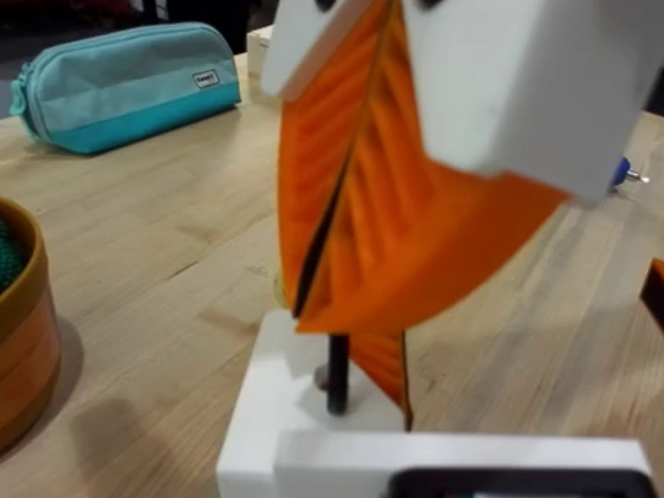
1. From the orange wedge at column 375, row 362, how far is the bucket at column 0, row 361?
It's about 21.6 cm.
